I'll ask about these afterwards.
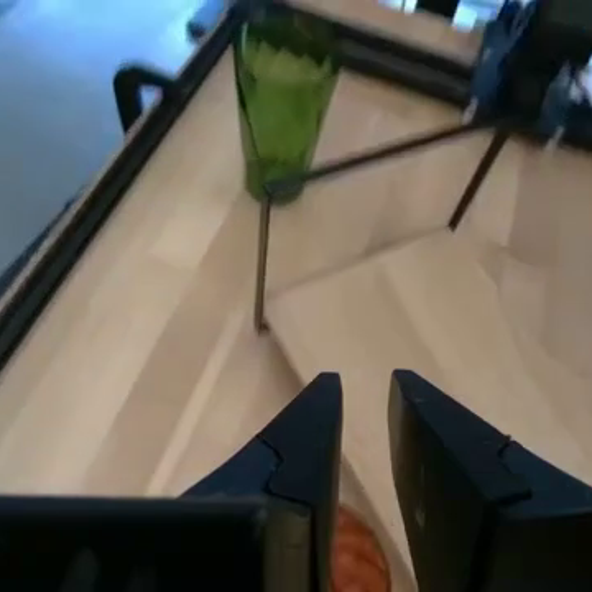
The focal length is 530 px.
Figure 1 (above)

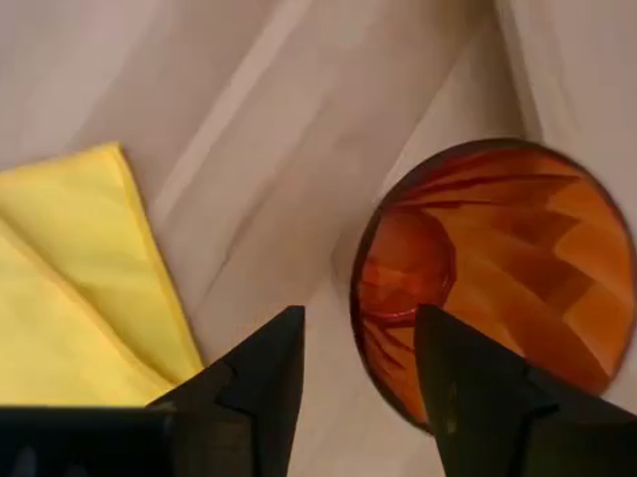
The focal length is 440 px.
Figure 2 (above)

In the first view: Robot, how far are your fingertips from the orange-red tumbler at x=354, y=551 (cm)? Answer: 22.1
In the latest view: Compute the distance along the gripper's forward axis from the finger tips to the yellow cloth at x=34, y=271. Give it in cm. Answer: 9.0
